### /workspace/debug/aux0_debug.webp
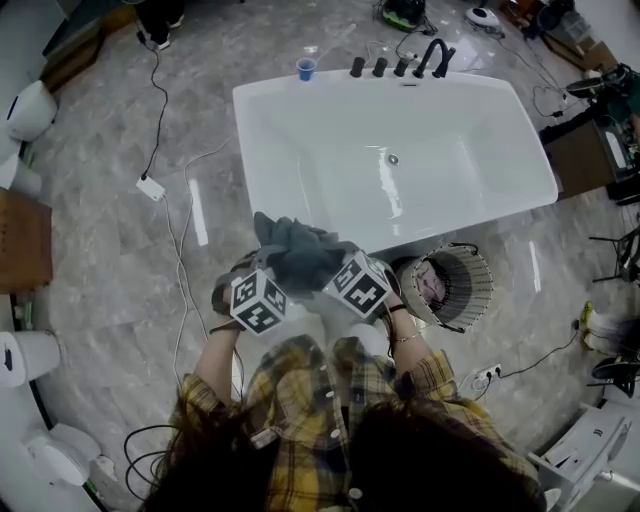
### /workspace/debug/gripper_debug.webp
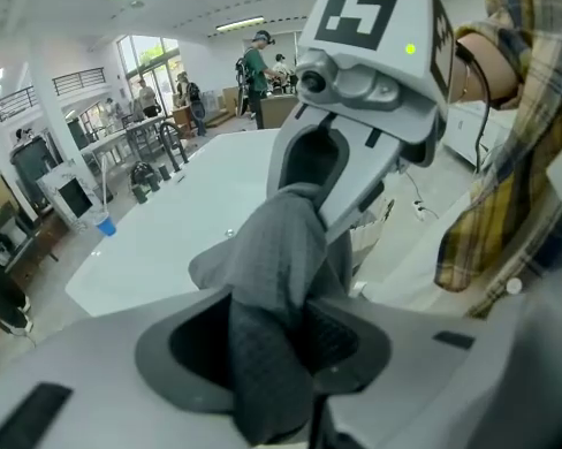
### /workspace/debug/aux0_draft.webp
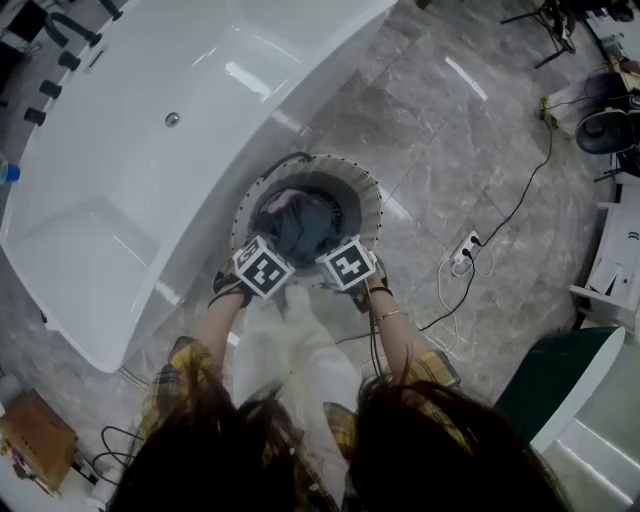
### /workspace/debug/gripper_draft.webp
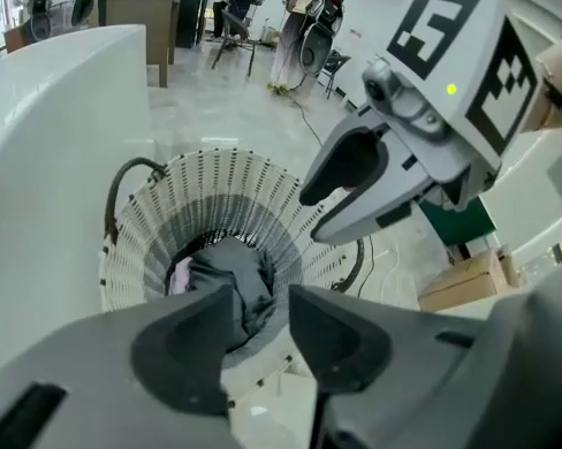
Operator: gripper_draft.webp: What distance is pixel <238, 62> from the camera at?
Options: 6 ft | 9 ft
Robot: 6 ft
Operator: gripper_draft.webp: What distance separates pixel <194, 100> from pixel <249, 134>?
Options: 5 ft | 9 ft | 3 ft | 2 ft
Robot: 2 ft
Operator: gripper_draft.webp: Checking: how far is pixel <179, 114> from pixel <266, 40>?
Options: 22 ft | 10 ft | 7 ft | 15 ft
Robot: 15 ft
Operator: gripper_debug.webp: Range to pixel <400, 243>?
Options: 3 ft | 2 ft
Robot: 3 ft
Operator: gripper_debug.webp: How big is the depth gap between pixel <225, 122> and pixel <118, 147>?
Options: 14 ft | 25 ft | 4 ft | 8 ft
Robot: 8 ft
